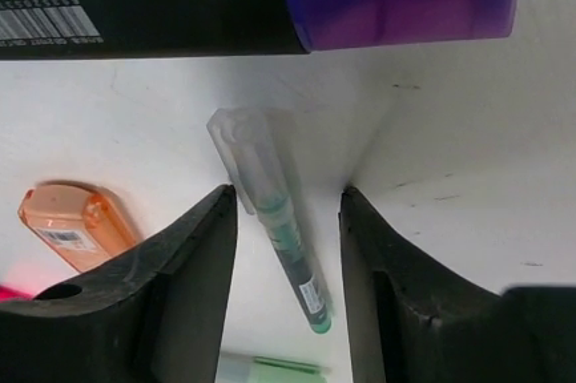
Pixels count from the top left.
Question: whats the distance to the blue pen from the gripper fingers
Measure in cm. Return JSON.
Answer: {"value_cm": 2.8}

